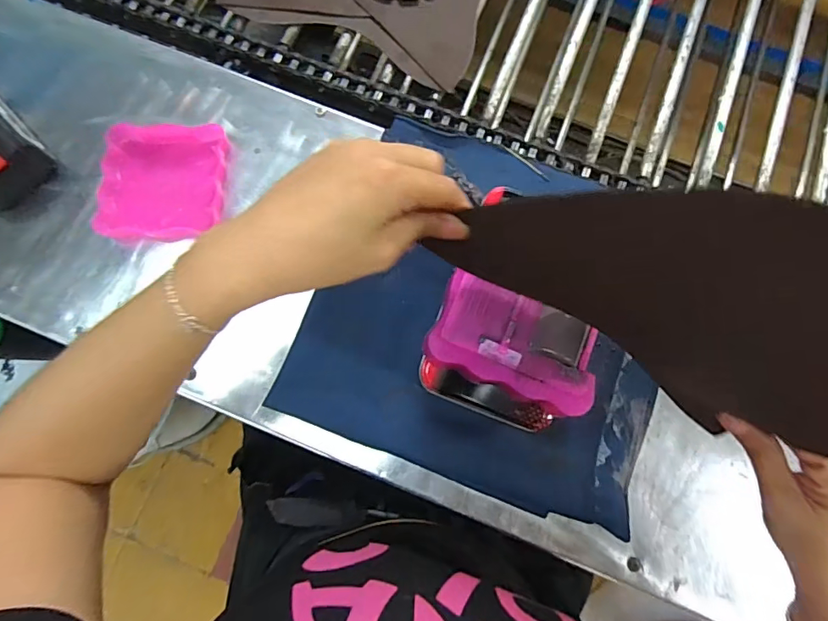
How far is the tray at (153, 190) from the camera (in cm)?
45.7
